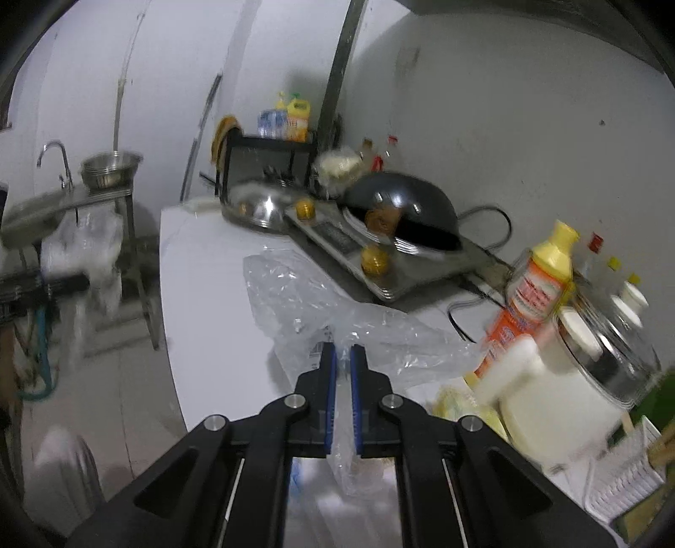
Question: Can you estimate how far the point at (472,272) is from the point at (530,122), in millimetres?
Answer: Somewhere around 434 mm.

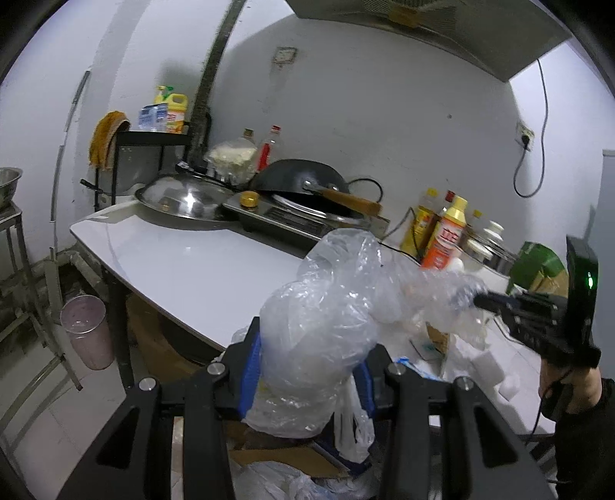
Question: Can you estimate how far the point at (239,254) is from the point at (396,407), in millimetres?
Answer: Somewhere around 416 mm.

